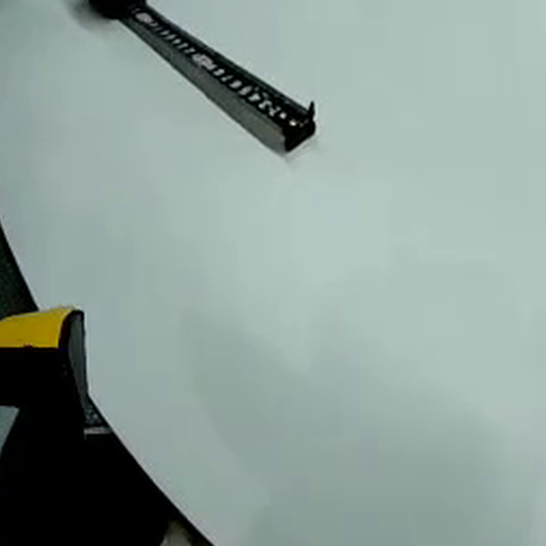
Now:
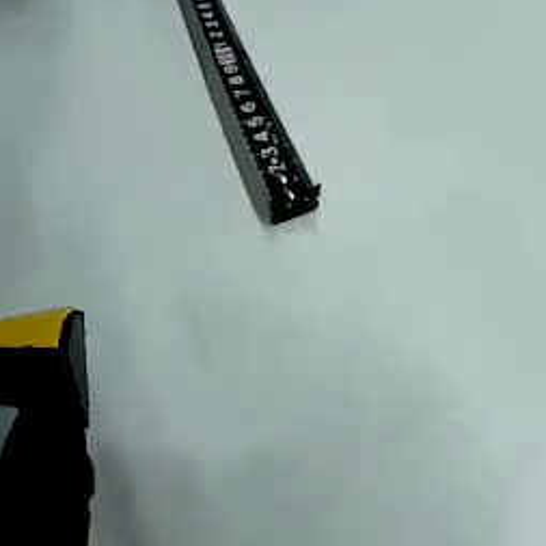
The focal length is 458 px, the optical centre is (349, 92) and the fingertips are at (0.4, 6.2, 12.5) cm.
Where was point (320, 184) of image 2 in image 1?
[311, 106]
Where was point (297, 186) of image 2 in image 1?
[295, 116]
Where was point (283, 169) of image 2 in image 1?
[280, 110]
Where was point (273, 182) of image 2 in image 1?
[277, 121]
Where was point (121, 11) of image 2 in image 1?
[100, 60]
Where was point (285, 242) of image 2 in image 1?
[298, 161]
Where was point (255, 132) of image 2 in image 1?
[249, 96]
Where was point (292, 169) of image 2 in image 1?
[287, 107]
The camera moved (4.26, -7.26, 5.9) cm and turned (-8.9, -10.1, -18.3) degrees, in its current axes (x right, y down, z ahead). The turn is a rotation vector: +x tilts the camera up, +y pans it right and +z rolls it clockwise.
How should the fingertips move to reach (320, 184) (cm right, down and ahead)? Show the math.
In image 1: (311, 106)
Lens distortion: small
With the camera's turn undone = (311, 106) rotated by (8.9, 10.1, 18.3) degrees = (400, 36)
Parallax in y = 36 - 184 = -148 px
Pixels from centre = 36 - 92 = -56 px
Depth = (focal length × move down - pixels from centre × move ahead) / parallax = (458 × (-7.26) - (-56) × 5.9) / (-148) = (-3325.08 - (-330.4)) / (-148) = -2994.68 / (-148) = 20.2 cm
Right of the camera = (x - centre x) × depth / focal length = (320 - 349) × 20.2 / 458 = -1.3 cm
Down from the camera = (y - centre y) × depth / focal length = (184 - 92) × 20.2 / 458 = 4.1 cm
From the fingertips = (right, down, depth) - fingertips = (-1.3, 4.1, 20.2) - (0.4, 6.2, 12.5) = (-1.7, -2.1, 7.7) cm
If I closed now, would that point be between the fingertips? no
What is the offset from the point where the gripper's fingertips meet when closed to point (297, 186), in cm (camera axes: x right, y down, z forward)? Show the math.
In image 1: (295, 116)
Lens distortion: small
With the camera's turn undone = (295, 116) rotated by (8.9, 10.1, 18.3) degrees = (381, 40)
Parallax in y = 40 - 186 = -146 px
Pixels from centre = 40 - 92 = -52 px
Depth = (focal length × move down - pixels from centre × move ahead) / parallax = (458 × (-7.26) - (-52) × 5.9) / (-146) = (-3325.08 - (-306.8)) / (-146) = -3018.28 / (-146) = 20.7 cm
Right of the camera = (x - centre x) × depth / focal length = (297 - 349) × 20.7 / 458 = -2.4 cm
Down from the camera = (y - centre y) × depth / focal length = (186 - 92) × 20.7 / 458 = 4.2 cm
From the fingertips = (right, down, depth) - fingertips = (-2.4, 4.2, 20.7) - (0.4, 6.2, 12.5) = (-2.8, -2.0, 8.2) cm
If I closed now, would that point be between the fingertips? no
